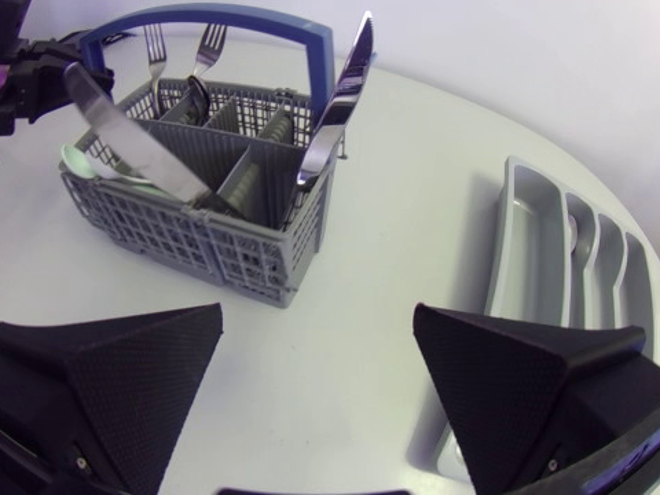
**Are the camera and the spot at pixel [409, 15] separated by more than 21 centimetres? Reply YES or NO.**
YES.

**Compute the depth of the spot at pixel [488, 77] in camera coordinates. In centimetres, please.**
48.0 centimetres.

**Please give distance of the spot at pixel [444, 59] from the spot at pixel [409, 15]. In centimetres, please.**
11.0 centimetres.

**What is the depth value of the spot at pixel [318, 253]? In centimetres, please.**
30.4 centimetres.

